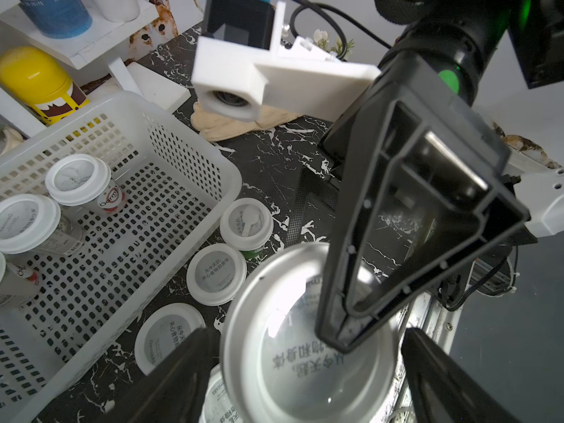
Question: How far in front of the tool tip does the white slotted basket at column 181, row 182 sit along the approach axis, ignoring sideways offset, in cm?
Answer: ~32.5 cm

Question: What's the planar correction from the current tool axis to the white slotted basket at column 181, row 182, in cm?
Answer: left: 22.3 cm, then down: 6.5 cm

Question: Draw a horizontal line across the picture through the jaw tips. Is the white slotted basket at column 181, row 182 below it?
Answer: no

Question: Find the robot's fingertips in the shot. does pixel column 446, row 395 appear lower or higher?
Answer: lower

